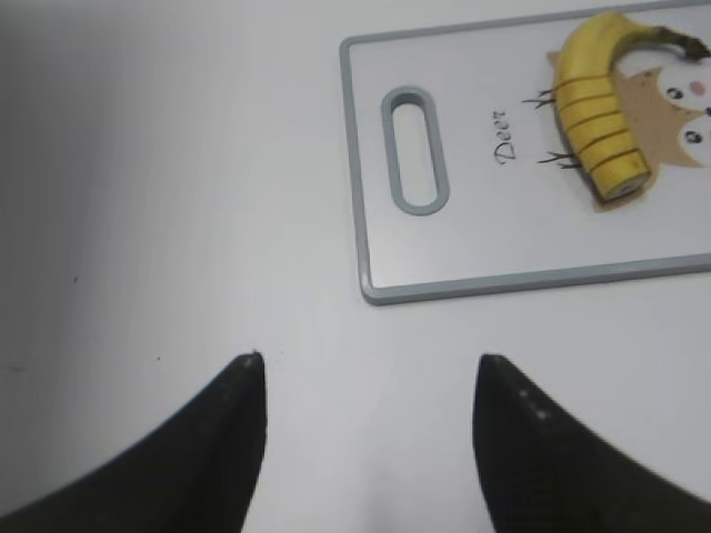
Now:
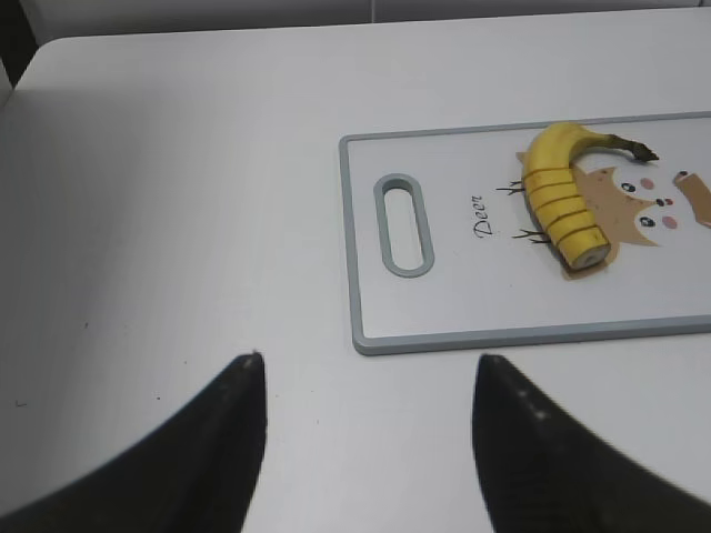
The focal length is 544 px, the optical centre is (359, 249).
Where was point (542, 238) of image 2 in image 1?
[572, 161]
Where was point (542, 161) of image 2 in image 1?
[578, 67]
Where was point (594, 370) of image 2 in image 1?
[623, 315]
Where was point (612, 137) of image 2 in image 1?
[662, 30]
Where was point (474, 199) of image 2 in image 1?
[496, 115]
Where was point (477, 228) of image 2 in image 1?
[498, 152]
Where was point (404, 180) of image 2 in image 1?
[416, 94]
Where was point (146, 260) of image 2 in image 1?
[132, 200]
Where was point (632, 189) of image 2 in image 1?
[679, 96]
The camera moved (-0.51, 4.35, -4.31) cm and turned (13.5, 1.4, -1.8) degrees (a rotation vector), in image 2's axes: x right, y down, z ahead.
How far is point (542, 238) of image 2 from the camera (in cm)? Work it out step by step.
Same point in image 1: (572, 161)
Lens distortion: small
Corrected for the turn = (572, 161) rotated by (-13.5, -1.4, 1.8) degrees = (556, 297)
Disparity in y = 297 - 238 = 59 px
Pixels from centre = 297 - 249 = 48 px
Depth = (focal length × move down - pixels from centre × move ahead) / disparity = (544 × 4.35 - 48 × (-4.31)) / 59 = (2366.4 - (-206.88)) / 59 = 2573.28 / 59 = 43.6 cm
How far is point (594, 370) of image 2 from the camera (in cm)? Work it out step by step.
Same point in image 1: (623, 315)
Lens distortion: small
Corrected for the turn = (623, 315) rotated by (-13.5, -1.4, 1.8) degrees = (618, 459)
Disparity in y = 459 - 370 = 89 px
Pixels from centre = 459 - 249 = 210 px
Depth = (focal length × move down - pixels from centre × move ahead) / disparity = (544 × 4.35 - 210 × (-4.31)) / 89 = (2366.4 - (-905.1)) / 89 = 3271.5 / 89 = 36.8 cm
